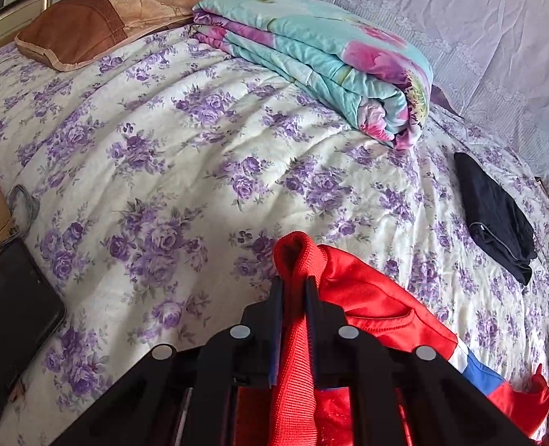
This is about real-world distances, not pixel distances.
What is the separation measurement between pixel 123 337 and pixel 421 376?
0.146m

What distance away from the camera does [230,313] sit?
150 mm

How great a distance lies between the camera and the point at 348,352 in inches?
2.66

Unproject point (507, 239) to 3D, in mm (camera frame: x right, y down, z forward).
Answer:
(435, 32, 317)

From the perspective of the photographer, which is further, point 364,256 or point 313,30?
point 313,30

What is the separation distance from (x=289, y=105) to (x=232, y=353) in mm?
297

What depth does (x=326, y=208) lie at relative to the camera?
0.223 meters

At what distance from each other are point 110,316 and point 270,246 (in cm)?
12.2

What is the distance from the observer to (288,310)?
113mm

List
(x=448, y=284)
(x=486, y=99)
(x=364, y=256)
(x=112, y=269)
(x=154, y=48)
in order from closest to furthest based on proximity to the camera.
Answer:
(x=112, y=269)
(x=364, y=256)
(x=448, y=284)
(x=154, y=48)
(x=486, y=99)

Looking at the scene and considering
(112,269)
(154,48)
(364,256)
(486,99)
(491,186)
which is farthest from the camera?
(486,99)

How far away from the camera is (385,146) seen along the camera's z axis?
1.046ft

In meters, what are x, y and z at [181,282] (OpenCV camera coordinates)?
(-0.058, 0.037, 0.145)

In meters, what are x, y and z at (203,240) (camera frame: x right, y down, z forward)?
(-0.048, 0.012, 0.166)

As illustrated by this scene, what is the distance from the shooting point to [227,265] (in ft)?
0.548

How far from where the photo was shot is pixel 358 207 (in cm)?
23.5

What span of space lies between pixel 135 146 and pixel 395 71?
322 millimetres

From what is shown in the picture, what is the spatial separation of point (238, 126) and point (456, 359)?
0.336 metres

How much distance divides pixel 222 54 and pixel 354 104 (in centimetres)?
22.8

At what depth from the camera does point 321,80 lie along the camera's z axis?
1.044 feet

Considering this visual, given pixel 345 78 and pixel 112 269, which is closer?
pixel 112 269

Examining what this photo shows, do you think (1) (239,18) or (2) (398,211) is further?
(1) (239,18)

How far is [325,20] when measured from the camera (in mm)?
319
